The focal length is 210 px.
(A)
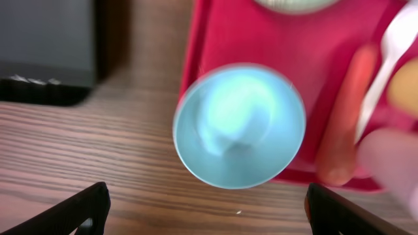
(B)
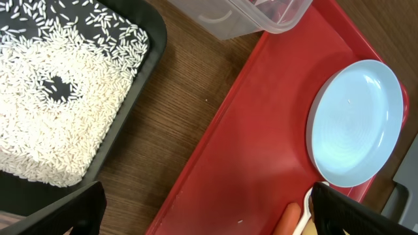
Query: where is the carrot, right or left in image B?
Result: Right.
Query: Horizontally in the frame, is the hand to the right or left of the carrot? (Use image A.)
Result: Left.
